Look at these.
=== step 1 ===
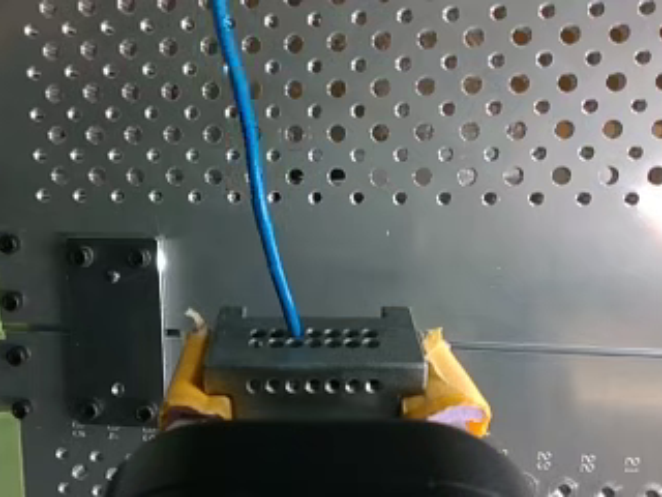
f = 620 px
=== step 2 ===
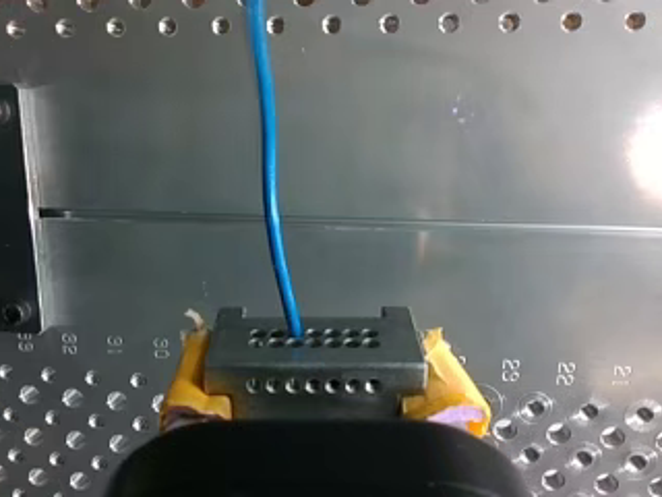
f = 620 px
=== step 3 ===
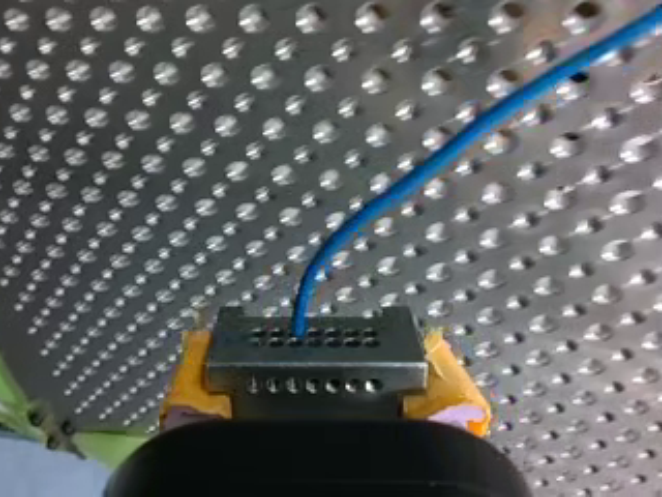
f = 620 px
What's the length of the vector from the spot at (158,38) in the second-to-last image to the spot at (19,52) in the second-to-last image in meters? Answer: 0.055 m.
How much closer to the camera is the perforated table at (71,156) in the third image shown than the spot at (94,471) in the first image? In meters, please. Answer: 0.055 m.
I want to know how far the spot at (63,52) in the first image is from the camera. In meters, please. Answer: 0.301 m.
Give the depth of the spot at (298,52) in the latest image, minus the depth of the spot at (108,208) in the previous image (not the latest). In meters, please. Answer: -0.032 m.
